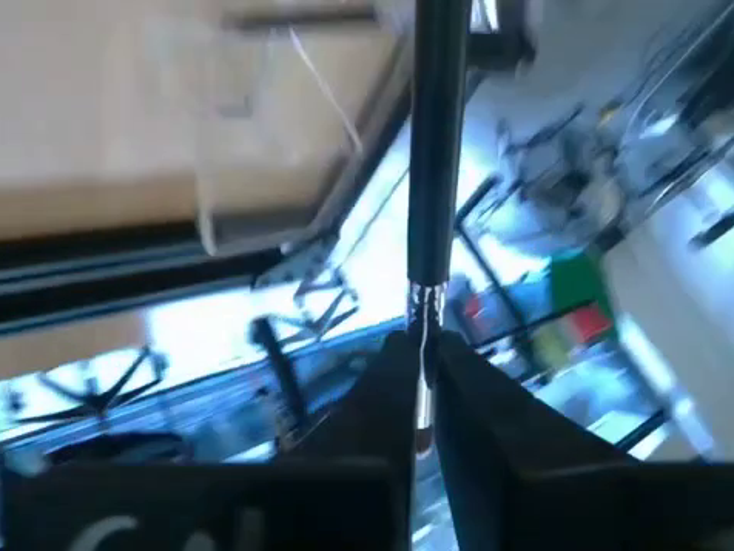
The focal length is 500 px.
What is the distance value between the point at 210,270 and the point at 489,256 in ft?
10.52

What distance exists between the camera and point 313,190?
357 millimetres

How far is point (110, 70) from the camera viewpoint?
208 mm

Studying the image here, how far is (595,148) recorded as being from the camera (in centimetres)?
261.9

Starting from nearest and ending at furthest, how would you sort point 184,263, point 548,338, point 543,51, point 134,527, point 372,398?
point 134,527 → point 372,398 → point 184,263 → point 543,51 → point 548,338

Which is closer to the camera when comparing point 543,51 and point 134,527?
point 134,527

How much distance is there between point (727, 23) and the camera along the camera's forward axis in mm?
2466

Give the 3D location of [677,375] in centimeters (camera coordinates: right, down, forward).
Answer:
(235.6, 76.0, 378.8)

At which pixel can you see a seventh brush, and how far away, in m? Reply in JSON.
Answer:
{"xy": [432, 169], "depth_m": 0.081}

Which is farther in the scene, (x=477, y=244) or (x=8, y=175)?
(x=477, y=244)

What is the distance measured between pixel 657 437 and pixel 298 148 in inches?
175.18

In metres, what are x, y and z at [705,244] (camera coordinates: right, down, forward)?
(2.316, -0.211, 3.415)

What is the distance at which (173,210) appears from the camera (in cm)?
30.7

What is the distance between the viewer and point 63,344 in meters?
0.38

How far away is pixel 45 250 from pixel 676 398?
448.8cm

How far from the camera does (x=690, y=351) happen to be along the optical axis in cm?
365.9

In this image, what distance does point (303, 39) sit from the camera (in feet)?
0.80

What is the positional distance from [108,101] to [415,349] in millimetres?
201
